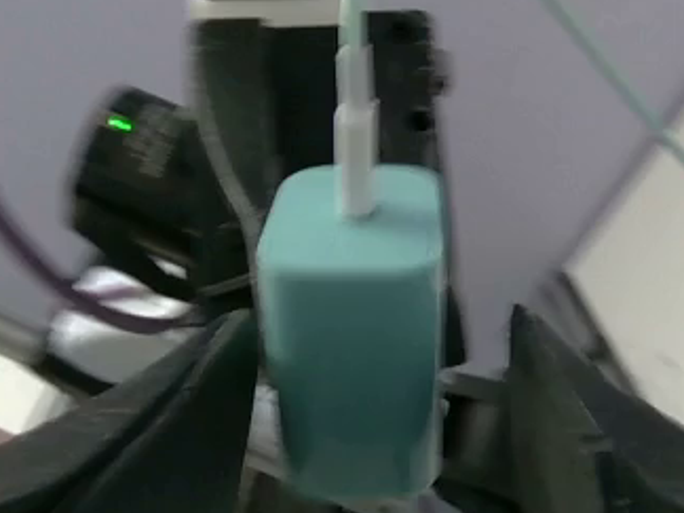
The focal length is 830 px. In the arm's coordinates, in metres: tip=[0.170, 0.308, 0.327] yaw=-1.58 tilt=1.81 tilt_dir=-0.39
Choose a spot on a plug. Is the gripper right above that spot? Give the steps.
Plug: at (351, 336)
Where the gripper would land: right of the picture
Error right in the picture ≈ 0.011 m (as if seen from straight overhead; perspective puts the point's pixel left of the landing spot)
Error up in the picture ≈ -0.026 m
Picture right, in the arm's axes = (cos(yaw), sin(yaw)) = (cos(-1.58), sin(-1.58)) = (-0.009, -1.000)
Picture up, in the arm's axes = (-sin(yaw), cos(yaw)) = (1.000, -0.009)
Move = error right × picture right + error up × picture up = 0.011 × (-0.009, -1.000) + (-0.026) × (1.000, -0.009) = (-0.026, -0.011) m
Goal = tip + move = (0.170, 0.308) + (-0.026, -0.011) = (0.144, 0.297) m
Length of the move = √((-0.026)² + (-0.011)²) = 0.028 m
Lined up (within 0.02 m)? 0.028 ≥ 0.02, so no
